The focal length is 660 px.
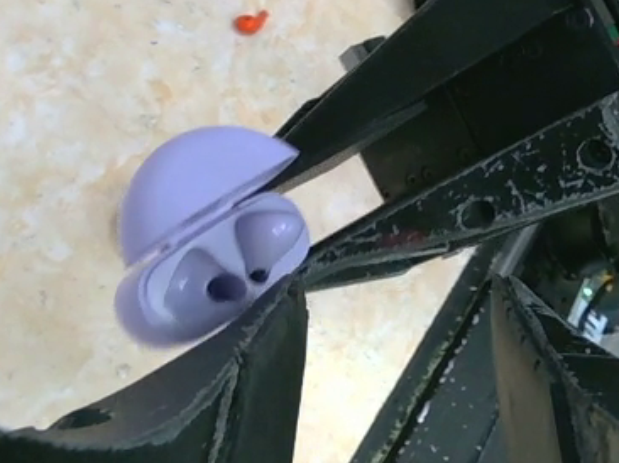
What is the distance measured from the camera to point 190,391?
0.287 feet

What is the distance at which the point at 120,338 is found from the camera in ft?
1.433

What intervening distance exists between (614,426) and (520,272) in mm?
542

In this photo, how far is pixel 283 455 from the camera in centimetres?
12.2

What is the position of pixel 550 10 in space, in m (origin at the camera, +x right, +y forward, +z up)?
(0.055, 0.142, 0.050)

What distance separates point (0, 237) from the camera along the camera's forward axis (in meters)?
0.423

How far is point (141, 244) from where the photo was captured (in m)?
0.140

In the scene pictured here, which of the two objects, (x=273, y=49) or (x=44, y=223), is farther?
(x=273, y=49)

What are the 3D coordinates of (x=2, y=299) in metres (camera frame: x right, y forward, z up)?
(-0.179, 0.415, -0.040)

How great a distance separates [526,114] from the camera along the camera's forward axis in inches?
6.55

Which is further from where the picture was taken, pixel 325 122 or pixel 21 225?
pixel 21 225

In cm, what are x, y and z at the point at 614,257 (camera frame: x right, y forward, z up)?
(25.0, 51.6, -2.2)

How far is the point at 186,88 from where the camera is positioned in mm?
498

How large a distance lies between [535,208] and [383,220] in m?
0.038

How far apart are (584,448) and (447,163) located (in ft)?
0.436

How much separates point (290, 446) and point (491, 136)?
3.93 inches

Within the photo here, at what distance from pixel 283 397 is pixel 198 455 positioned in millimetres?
49

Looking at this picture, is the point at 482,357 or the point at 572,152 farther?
the point at 482,357

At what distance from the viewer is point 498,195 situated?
0.523 feet

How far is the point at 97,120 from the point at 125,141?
2.2 centimetres

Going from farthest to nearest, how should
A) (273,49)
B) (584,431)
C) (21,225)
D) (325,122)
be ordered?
(273,49)
(21,225)
(325,122)
(584,431)

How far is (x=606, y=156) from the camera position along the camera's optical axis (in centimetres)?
14.4

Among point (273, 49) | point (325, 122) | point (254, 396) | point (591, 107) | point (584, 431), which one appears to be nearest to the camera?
point (584, 431)
